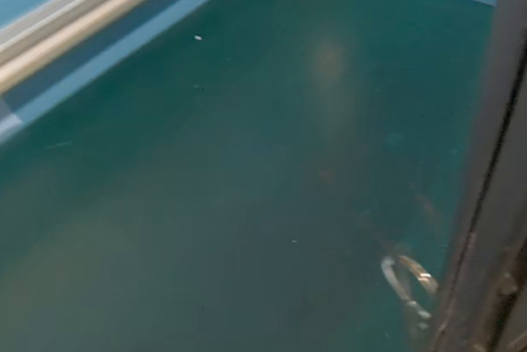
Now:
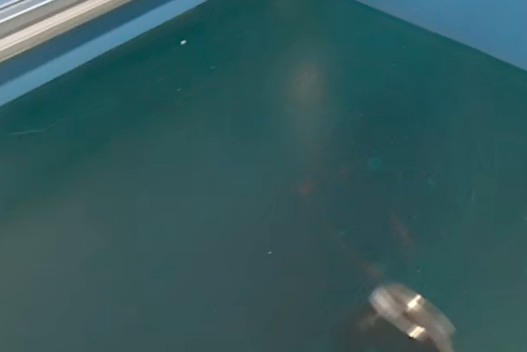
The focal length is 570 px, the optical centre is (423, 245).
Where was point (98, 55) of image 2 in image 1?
[118, 61]
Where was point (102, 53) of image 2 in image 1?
[122, 59]
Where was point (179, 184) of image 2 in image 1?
[203, 180]
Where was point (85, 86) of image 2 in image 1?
[107, 93]
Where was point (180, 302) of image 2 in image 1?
[210, 298]
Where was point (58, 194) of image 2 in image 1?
[89, 202]
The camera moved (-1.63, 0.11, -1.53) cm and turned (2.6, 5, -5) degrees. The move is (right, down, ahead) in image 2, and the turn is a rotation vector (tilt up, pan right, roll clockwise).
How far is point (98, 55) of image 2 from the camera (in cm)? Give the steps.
Same point in image 1: (118, 61)
Lens distortion: small, but non-square pixels can throw off triangulation
Estimated depth ≈ 57.6 cm
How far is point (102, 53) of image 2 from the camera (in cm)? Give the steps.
Same point in image 1: (122, 59)
Lens distortion: small, but non-square pixels can throw off triangulation
Estimated depth ≈ 57.9 cm
